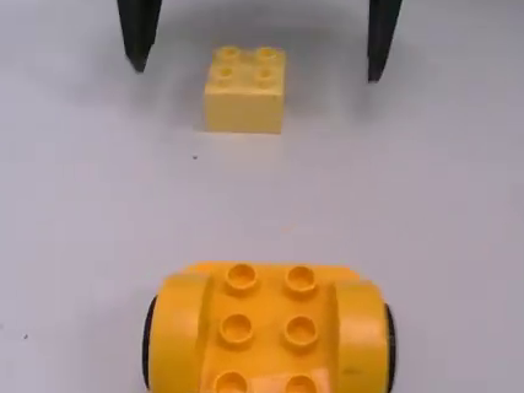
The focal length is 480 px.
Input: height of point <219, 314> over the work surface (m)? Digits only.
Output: 0.023
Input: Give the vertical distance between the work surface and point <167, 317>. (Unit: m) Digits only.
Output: 0.032
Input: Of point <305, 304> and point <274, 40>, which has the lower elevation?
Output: point <274, 40>
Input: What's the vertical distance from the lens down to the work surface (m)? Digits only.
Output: 0.130
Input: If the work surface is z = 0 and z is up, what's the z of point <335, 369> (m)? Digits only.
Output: 0.026
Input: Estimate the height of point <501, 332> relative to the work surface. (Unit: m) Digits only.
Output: 0.000
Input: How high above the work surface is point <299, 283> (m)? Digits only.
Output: 0.022
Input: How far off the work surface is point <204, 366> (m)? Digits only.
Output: 0.023
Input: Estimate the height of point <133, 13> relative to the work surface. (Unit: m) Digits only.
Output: 0.044
